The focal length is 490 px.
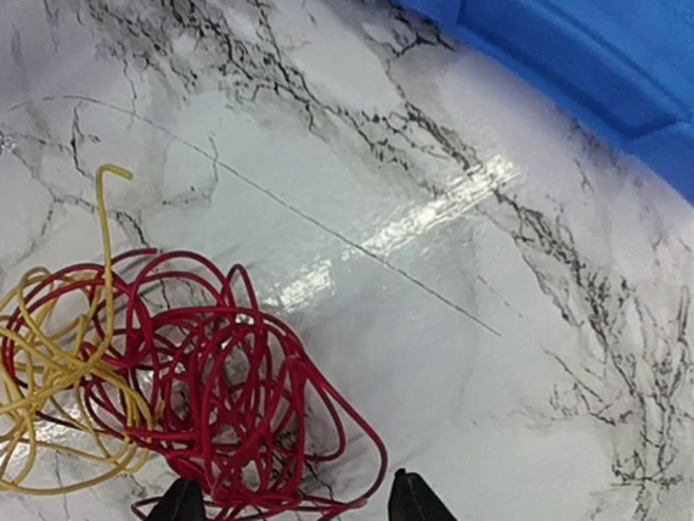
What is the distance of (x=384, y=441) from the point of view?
16.0 centimetres

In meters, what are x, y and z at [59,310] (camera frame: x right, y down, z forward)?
(-0.108, 0.020, 0.164)

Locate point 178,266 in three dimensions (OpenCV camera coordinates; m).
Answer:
(-0.058, 0.002, 0.164)

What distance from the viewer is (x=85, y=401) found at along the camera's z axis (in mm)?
151

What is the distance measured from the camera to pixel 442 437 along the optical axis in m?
0.160

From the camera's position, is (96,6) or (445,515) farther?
(96,6)

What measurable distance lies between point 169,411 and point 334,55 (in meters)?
0.134

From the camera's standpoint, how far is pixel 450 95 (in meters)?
0.165

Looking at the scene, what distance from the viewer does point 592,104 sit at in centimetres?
13.4

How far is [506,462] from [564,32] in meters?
0.137

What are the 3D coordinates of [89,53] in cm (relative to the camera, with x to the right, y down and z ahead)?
(-10.2, -8.4, 16.8)

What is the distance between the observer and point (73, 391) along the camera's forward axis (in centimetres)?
16.2

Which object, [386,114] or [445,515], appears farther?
[386,114]

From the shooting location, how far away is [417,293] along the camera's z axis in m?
0.162

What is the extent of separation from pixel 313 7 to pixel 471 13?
0.065m

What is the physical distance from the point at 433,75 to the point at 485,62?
0.020m

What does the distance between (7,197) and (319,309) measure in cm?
13.4

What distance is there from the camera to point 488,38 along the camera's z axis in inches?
5.38

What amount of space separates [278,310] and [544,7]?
122mm

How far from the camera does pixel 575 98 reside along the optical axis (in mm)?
137

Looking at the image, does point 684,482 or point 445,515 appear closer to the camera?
point 445,515
